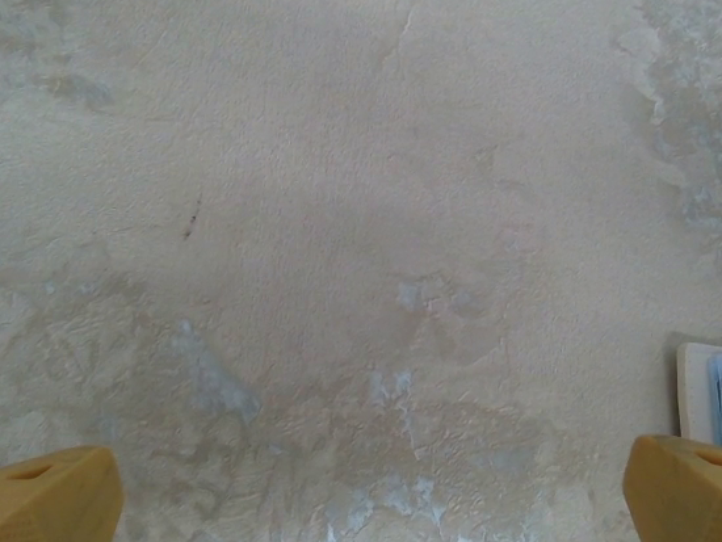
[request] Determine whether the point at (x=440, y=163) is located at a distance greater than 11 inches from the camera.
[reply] No
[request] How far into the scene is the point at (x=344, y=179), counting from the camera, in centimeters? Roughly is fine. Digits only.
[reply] 17
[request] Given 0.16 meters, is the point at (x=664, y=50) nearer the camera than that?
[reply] No
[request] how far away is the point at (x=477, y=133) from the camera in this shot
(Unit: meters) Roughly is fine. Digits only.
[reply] 0.19
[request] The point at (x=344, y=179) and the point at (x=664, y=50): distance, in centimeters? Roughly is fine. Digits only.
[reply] 17
